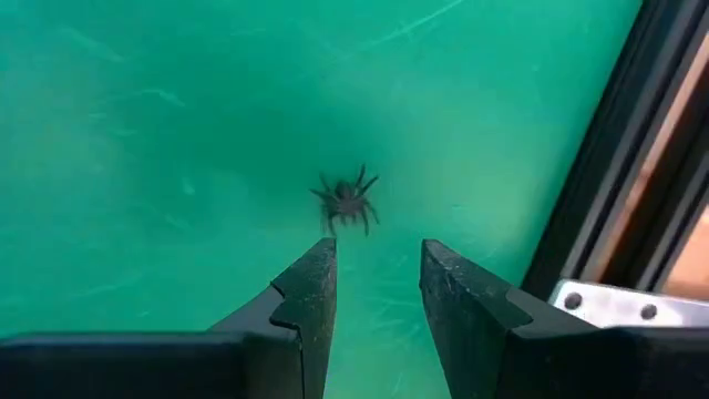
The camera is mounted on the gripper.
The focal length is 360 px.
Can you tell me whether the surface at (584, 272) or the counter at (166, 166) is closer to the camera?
The counter at (166, 166)
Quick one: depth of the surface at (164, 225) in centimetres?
~15.0 centimeters
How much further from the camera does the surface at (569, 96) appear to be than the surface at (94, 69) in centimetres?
~4.3 centimeters
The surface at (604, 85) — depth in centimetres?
~17.4 centimeters
